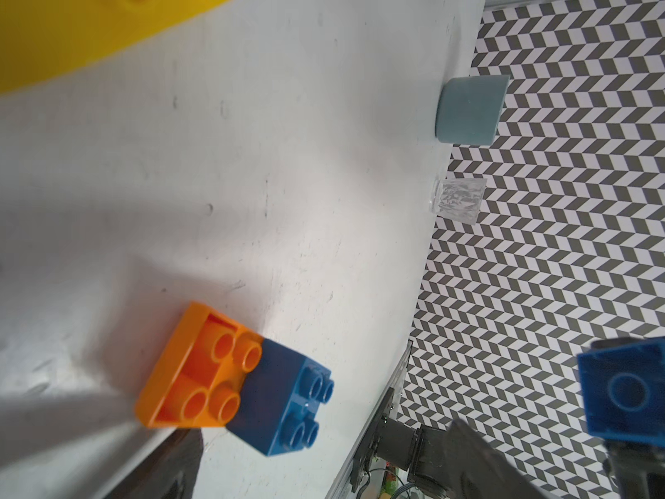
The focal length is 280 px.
Input: Name the horizontal side of the gripper, as seen in the picture, where the orange oblong brick at (x=189, y=396) is.
Output: left
Input: How should the gripper move sideways to line up with the blue connector at (x=632, y=376): to the left or to the right?
Output: right
Input: For the blue connector at (x=632, y=376) to end up at the small blue brick at (x=289, y=385), does it shift right or left?
Output: left
Input: Picture the gripper moving 25 millimeters forward the way it points: would its fingertips end up past the small blue brick at (x=289, y=385)? True or false?
Output: true
